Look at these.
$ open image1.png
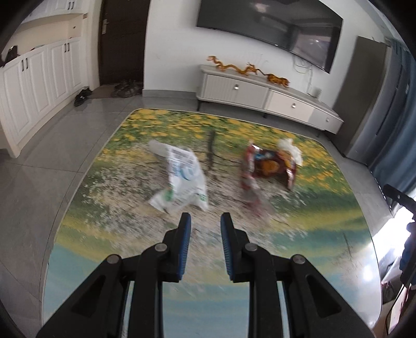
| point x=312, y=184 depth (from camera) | 28.1cm |
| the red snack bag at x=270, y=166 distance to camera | 24.9cm |
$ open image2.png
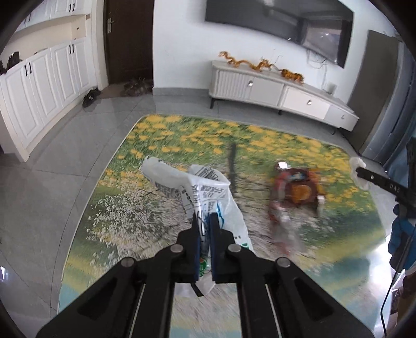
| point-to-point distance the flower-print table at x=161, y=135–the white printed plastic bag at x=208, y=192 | 22.7cm |
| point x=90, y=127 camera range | 110.2cm |
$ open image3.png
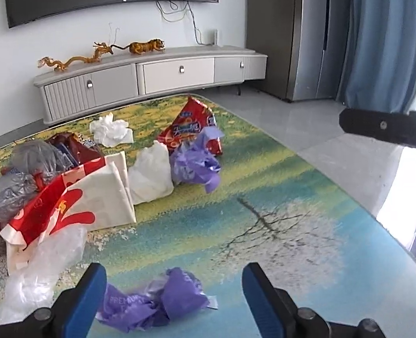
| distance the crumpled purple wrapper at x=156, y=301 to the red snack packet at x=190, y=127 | 22.7cm |
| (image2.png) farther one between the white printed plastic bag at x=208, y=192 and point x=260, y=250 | Point x=260, y=250 |
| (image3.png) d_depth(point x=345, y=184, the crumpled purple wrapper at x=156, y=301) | 96.1cm |
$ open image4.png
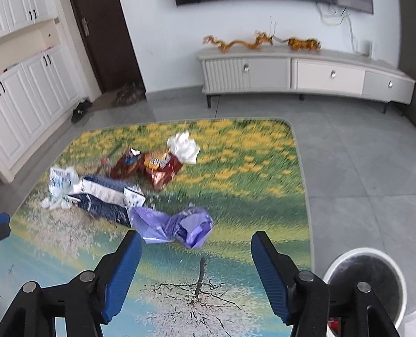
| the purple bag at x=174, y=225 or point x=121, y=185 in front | The purple bag at x=174, y=225 |
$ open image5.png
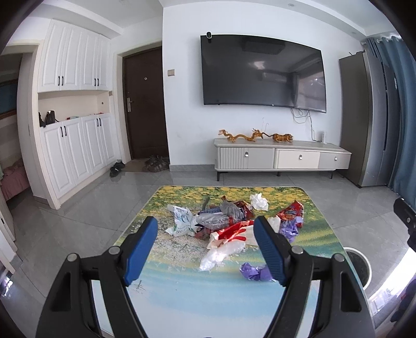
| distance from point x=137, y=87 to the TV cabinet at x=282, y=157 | 246.8cm |
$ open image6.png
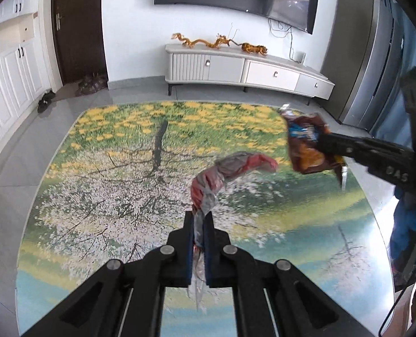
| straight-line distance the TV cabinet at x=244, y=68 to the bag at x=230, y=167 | 146.4cm |
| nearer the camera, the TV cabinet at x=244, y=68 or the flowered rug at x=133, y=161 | The flowered rug |
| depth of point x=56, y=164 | 21.6cm |
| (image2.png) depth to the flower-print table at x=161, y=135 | 29.8cm |
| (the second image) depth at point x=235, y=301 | 12.9cm |
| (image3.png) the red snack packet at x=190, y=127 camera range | 30.7cm |
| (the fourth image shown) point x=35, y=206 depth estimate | 35.0cm |
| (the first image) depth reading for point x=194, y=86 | 149.9cm |
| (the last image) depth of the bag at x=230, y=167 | 12.1cm |
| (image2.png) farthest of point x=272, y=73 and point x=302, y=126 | Point x=302, y=126 |
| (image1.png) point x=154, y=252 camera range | 7.0cm |
